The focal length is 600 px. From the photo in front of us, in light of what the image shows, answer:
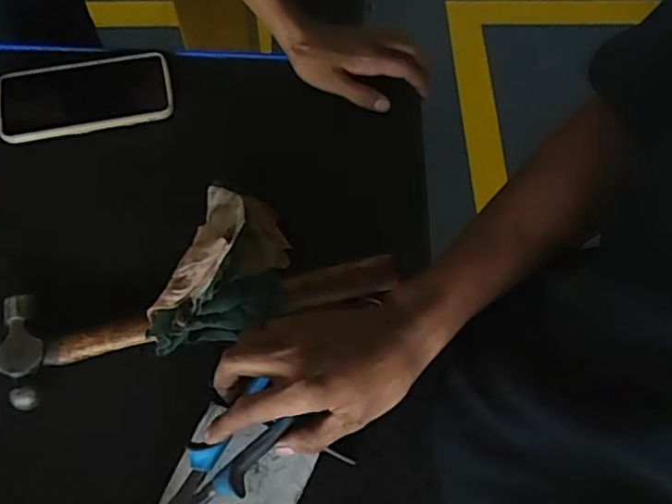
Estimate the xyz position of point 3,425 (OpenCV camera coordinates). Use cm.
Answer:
(-26.5, 13.8, 48.7)

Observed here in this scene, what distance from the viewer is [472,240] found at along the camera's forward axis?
0.446 m

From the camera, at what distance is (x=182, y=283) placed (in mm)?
484

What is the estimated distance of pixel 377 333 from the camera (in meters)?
0.444

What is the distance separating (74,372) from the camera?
0.505 metres

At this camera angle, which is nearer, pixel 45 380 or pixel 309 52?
pixel 45 380

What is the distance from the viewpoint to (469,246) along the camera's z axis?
445mm

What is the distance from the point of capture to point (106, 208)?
2.324 ft

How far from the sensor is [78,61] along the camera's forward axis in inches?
24.68

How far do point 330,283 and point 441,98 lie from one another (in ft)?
0.822

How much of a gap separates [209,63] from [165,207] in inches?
7.16

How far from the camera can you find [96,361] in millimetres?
511

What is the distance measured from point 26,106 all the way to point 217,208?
0.252m

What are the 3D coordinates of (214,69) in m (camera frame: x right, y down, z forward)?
(-0.128, -0.194, 0.642)

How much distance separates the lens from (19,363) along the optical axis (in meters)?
0.494

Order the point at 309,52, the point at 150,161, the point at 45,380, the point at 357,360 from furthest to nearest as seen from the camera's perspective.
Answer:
the point at 150,161 → the point at 309,52 → the point at 45,380 → the point at 357,360

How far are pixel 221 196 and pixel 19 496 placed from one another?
0.938 ft

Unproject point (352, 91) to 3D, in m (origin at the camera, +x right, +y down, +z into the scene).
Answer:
(0.017, -0.164, 0.615)

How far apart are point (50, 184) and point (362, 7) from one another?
768 mm

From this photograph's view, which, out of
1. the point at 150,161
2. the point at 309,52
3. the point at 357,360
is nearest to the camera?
the point at 357,360

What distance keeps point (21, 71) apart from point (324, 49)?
1.004 ft

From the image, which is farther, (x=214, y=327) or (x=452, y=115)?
(x=452, y=115)

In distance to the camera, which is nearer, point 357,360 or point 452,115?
point 357,360
